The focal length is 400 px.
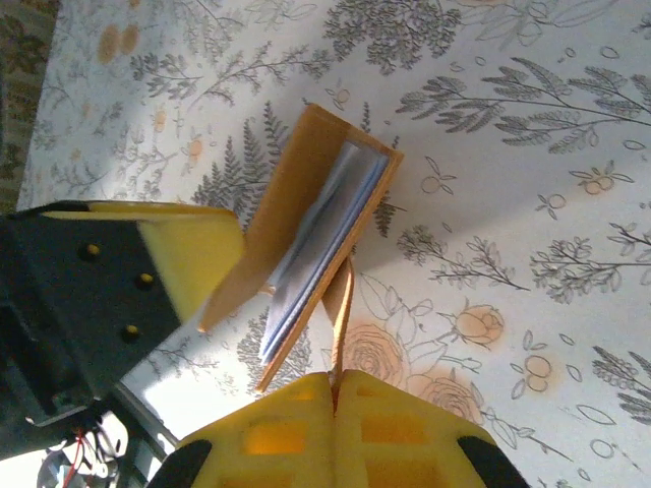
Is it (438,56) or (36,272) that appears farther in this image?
(438,56)

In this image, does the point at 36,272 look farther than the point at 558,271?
No

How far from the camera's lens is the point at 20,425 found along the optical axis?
4.91 inches

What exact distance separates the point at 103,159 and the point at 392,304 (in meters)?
0.31

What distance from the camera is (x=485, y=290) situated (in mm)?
165

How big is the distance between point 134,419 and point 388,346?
22.2cm

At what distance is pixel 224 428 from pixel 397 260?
13.4 centimetres

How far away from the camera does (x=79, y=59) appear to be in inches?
16.24

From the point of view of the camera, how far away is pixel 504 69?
168mm

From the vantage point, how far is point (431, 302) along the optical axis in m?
0.18

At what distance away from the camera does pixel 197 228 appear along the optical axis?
135mm

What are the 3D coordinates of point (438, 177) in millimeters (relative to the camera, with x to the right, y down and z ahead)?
(50, -30, 180)

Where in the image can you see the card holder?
(306,203)

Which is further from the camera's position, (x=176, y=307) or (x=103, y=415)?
(x=103, y=415)

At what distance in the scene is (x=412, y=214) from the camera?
0.19m

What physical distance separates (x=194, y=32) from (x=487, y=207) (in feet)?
0.85

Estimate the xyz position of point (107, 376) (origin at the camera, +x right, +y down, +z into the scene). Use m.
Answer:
(-0.069, 0.041, 0.123)

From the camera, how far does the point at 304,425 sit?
0.229 feet
